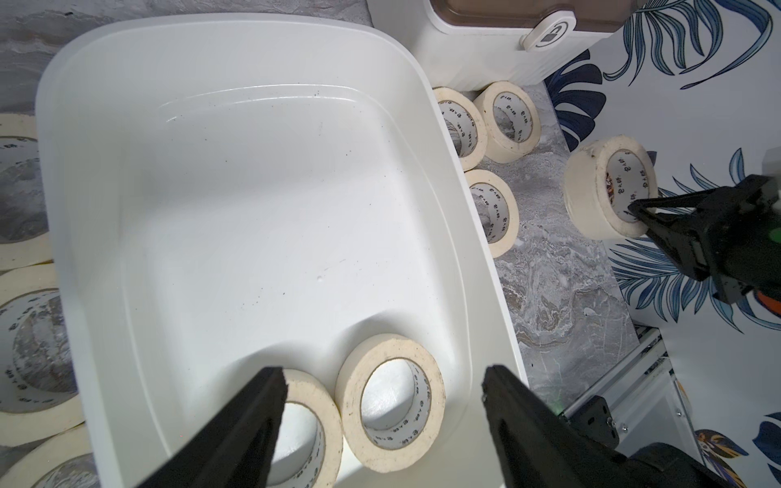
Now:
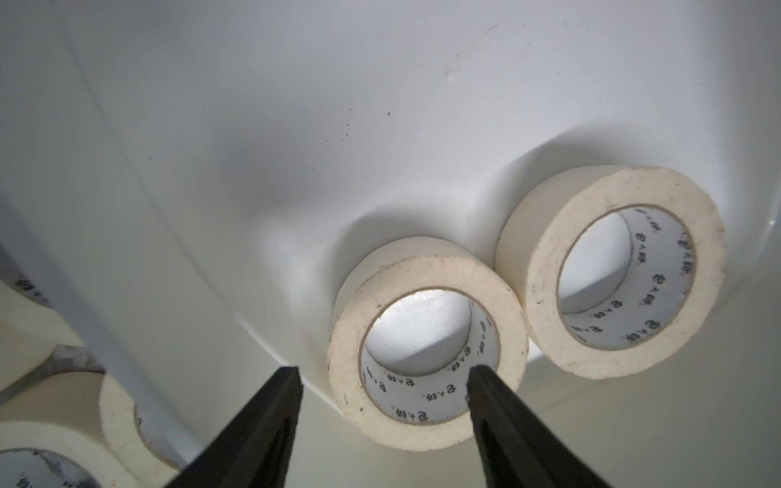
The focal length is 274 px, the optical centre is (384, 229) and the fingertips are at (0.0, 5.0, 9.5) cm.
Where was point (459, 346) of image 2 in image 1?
[305, 457]
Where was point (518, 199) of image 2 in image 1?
[350, 349]
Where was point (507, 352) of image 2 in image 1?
[329, 450]
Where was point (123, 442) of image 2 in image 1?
out of view
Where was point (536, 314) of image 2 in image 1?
[348, 422]
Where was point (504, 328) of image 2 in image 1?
[328, 432]
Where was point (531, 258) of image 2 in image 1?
[346, 385]
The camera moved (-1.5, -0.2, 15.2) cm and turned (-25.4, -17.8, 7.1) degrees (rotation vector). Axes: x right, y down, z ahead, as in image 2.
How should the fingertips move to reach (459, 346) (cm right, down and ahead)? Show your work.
Match in image 1: (305, 457)
Lens distortion: small, but non-square pixels can throw off triangulation
Depth by eye ≈ 19.4 cm
Right of the camera ≈ 5.3 cm
Down from the camera ≈ 7.8 cm
Offset = (right, down, depth) - fingertips = (5.3, 7.8, 19.4) - (0.0, 5.0, 9.5) = (5.3, 2.8, 9.9) cm
Between the fingers? no
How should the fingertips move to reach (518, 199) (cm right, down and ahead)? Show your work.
Match in image 1: (350, 349)
Lens distortion: small
Corrected for the turn = (350, 349) rotated by (25.4, 17.8, -7.1) degrees = (443, 219)
Disparity in x = 443 - 518 = -75 px
Pixels from centre = 443 - 384 = 59 px
Depth = (focal length × move right - pixels from centre × move ahead) / disparity = (274 × (-1.5) - 59 × 15.2) / (-75) = (-411 - 896.8) / (-75) = -1307.8 / (-75) = 17.4 cm
Right of the camera = (x - centre x) × depth / focal length = (518 - 384) × 17.4 / 274 = 8.5 cm
Down from the camera = (y - centre y) × depth / focal length = (199 - 229) × 17.4 / 274 = -1.9 cm
Offset = (right, down, depth) - fingertips = (8.5, -1.9, 17.4) - (0.0, 5.0, 9.5) = (8.5, -6.9, 7.9) cm
Between the fingers? no
